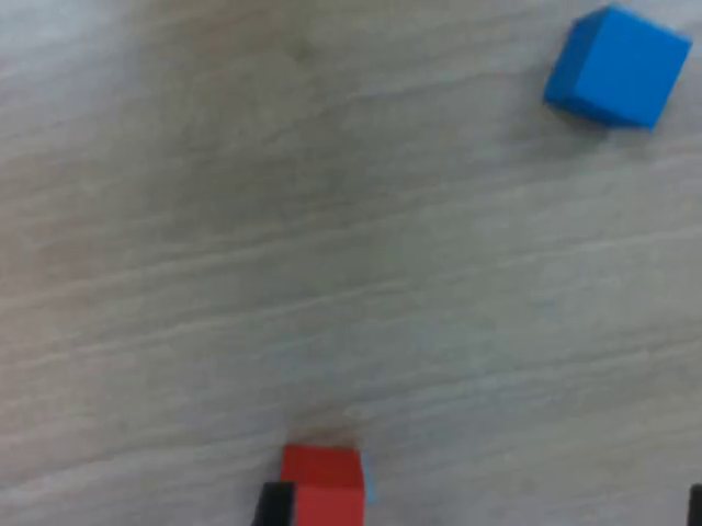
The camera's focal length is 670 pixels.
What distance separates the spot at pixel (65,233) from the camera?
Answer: ~8.2 in.
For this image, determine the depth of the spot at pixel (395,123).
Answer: ~8.1 in.
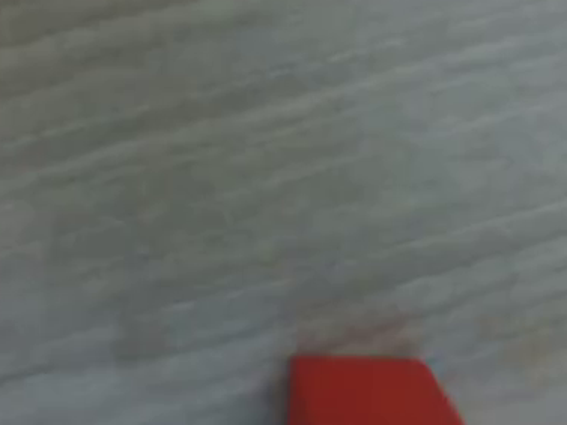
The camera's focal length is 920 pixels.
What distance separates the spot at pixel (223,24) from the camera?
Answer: ~6.0 in.
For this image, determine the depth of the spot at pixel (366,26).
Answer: ~6.2 in.
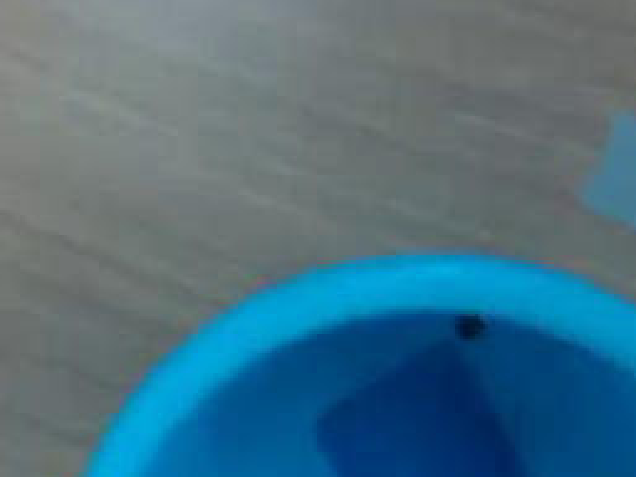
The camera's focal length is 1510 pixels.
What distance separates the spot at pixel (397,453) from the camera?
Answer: ~9.5 in.
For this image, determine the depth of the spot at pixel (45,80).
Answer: ~10.5 in.
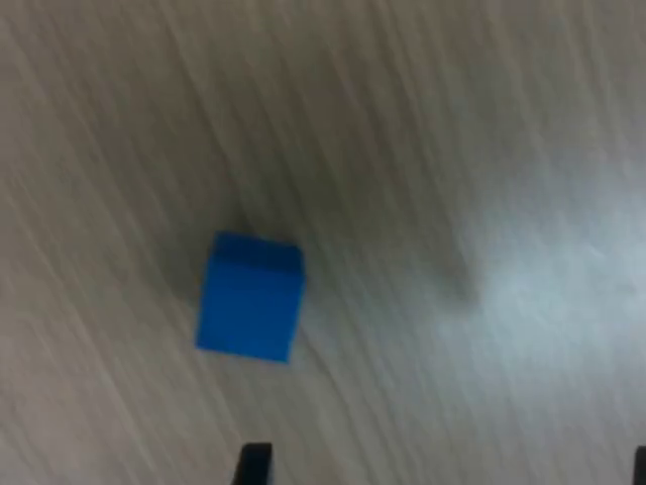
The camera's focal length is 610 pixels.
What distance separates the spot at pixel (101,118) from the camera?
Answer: ~6.6 in.
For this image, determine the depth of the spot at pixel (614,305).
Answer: ~7.8 in.
